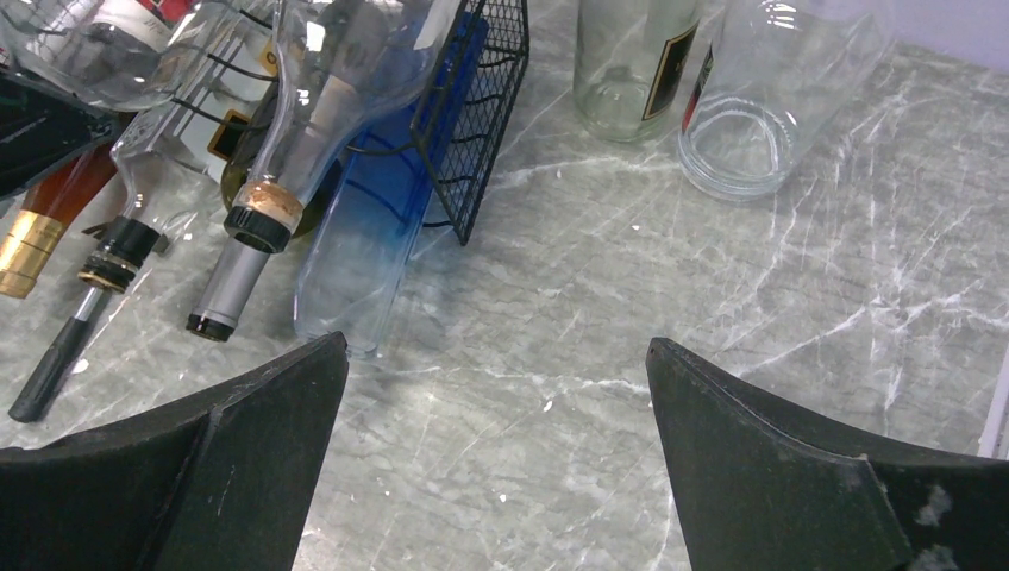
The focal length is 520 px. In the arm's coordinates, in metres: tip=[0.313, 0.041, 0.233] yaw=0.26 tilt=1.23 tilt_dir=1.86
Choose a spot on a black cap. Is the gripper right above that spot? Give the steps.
Black cap: pixel (257, 231)
Going straight down, the gripper lands at: (530, 424)
Gap right in the image ≈ -0.115 m
Gap up in the image ≈ 0.069 m
Image right, in the arm's axes = (cos(yaw), sin(yaw)) = (cos(0.26), sin(0.26)) = (0.966, 0.257)
Image up, in the arm's axes = (-sin(yaw), cos(yaw)) = (-0.257, 0.966)
Move = gap right × image right + gap up × image up = -0.115 × (0.966, 0.257) + 0.069 × (-0.257, 0.966) = (-0.129, 0.037) m
Target = tip + move = (0.313, 0.041) + (-0.129, 0.037) = (0.184, 0.078) m
Distance to move = √((-0.129)² + 0.037²) = 0.134 m
Lined up (within 0.02 m)? 0.134 ≥ 0.02, so no
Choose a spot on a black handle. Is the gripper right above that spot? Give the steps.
Black handle: pixel (61, 356)
Going straight down, the gripper lands at: (530, 424)
Gap right in the image ≈ -0.360 m
Gap up in the image ≈ 0.049 m
Image right, in the arm's axes = (cos(yaw), sin(yaw)) = (cos(0.26), sin(0.26)) = (0.966, 0.257)
Image up, in the arm's axes = (-sin(yaw), cos(yaw)) = (-0.257, 0.966)
Move = gap right × image right + gap up × image up = -0.360 × (0.966, 0.257) + 0.049 × (-0.257, 0.966) = (-0.360, -0.045) m
Target = tip + move = (0.313, 0.041) + (-0.360, -0.045) = (-0.047, -0.004) m
Distance to move = √((-0.360)² + (-0.045)²) = 0.363 m
Lined up (within 0.02 m)? 0.363 ≥ 0.02, so no
